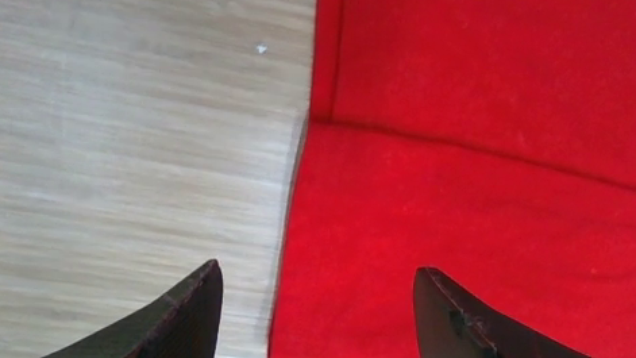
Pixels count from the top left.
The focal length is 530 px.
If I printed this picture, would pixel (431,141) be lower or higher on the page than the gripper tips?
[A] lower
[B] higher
B
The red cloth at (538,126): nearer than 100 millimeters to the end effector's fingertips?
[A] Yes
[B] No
B
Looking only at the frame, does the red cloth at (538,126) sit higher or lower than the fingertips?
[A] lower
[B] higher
B
